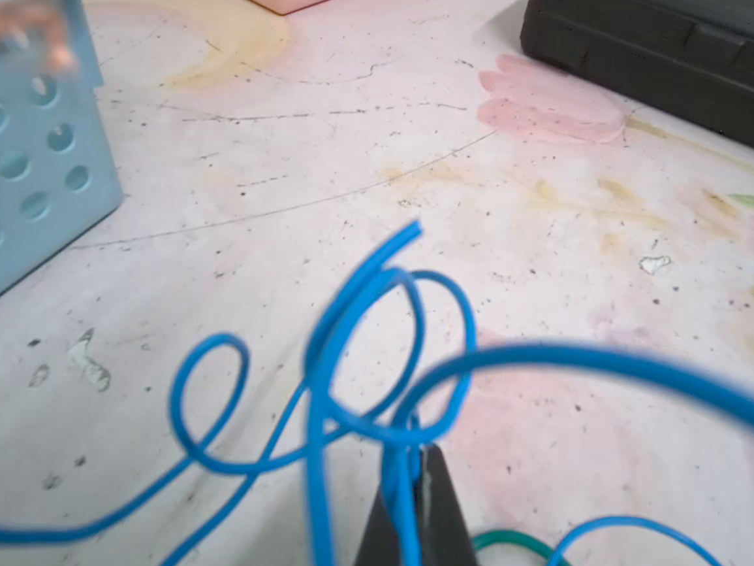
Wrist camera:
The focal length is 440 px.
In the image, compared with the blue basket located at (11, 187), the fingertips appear lower.
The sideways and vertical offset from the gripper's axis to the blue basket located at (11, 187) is 4.5 inches left and 1.6 inches up.
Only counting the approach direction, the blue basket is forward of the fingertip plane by 2.2 inches.
